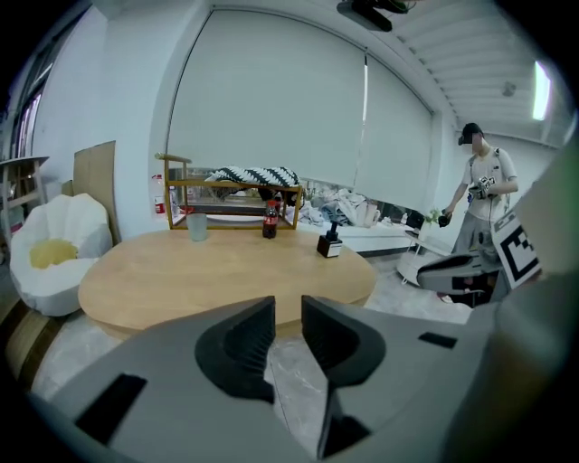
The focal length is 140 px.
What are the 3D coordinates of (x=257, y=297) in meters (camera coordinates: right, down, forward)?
(-0.071, 0.148, 0.286)

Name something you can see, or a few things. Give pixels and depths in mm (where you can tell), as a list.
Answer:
- table (227, 272): 345 mm
- cola bottle (270, 220): 556 mm
- small black-and-white dispenser (327, 245): 480 mm
- white chair (54, 254)
- wooden rack (232, 184): 571 mm
- cup (197, 227): 452 mm

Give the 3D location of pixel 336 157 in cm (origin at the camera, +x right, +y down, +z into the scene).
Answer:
(44.0, -69.3, 115.9)

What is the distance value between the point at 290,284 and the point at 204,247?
0.333 metres

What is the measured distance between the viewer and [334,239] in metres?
0.486

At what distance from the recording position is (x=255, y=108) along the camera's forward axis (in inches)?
32.78

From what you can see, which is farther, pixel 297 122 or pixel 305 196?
pixel 305 196

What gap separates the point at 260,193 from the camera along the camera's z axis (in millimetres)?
942

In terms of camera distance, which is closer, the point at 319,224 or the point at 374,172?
the point at 319,224

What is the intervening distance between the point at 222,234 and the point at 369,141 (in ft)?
5.345

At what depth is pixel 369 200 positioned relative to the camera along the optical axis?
4.240ft

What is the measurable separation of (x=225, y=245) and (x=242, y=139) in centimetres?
87.5

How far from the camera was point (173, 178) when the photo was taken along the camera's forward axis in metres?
0.860

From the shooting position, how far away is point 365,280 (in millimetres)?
382

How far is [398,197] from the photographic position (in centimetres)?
158.6

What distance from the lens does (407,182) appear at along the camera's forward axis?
60.63 inches

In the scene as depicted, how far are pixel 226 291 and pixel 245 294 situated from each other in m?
0.045

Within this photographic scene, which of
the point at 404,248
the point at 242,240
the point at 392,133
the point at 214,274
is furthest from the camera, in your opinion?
the point at 404,248
